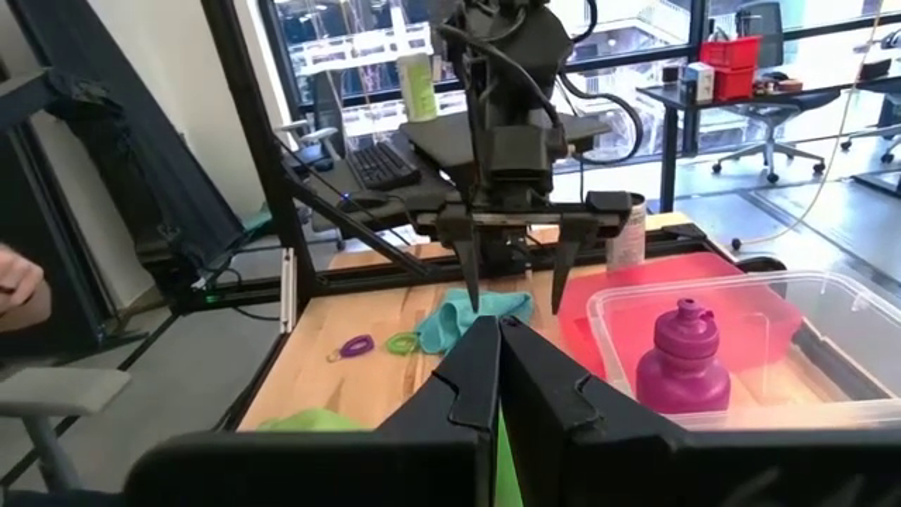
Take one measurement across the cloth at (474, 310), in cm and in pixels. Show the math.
True span: about 17.7 cm
Opposite edges: (418, 331), (522, 293)
Span in the image = sqrt((522 - 418)^2 + (331 - 293)^2) = 111 px
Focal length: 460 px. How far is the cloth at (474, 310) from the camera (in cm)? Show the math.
Distance = focal length * true span / span in the image = 460 * 17.7 / 111 = 73.4 cm
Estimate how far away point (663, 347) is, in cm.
34.7
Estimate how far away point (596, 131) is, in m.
1.169
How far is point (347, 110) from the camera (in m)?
3.474
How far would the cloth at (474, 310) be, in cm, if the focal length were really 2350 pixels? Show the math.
Distance = focal length * true span / span in the image = 2350 * 17.7 / 111 = 374.7 cm
